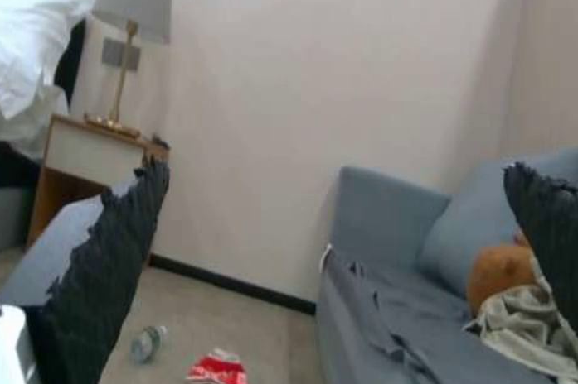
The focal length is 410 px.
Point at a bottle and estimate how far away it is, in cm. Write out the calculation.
Location: (150, 338)
Edges: (132, 359), (163, 325)
Size in pixels = sqrt((163 - 132)^2 + (359 - 325)^2) = 46 px
Real size ≈ 13.8 cm
Depth = focal length * real size / size in pixels = 410 * 13.8 / 46 = 123.0 cm
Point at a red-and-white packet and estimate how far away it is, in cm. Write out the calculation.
Location: (219, 371)
Edges: (195, 363), (247, 379)
Size in pixels = sqrt((247 - 195)^2 + (379 - 363)^2) = 54 px
Real size ≈ 15.1 cm
Depth = focal length * real size / size in pixels = 410 * 15.1 / 54 = 114.6 cm
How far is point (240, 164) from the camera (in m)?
2.002
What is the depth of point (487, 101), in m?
2.054
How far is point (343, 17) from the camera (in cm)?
202.9
